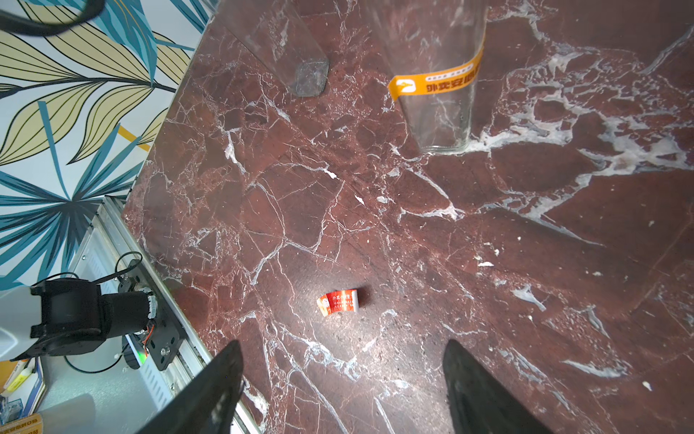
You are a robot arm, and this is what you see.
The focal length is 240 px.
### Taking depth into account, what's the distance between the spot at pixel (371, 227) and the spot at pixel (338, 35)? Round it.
Roughly 26 cm.

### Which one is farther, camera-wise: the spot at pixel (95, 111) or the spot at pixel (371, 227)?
The farther one is the spot at pixel (95, 111).

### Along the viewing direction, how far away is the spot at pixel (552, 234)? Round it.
It's 21 cm away.

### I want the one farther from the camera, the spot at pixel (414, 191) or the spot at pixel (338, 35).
That would be the spot at pixel (338, 35).

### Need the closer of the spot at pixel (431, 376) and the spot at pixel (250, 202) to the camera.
The spot at pixel (431, 376), it seems.

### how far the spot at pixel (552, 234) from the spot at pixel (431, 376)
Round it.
~16 cm

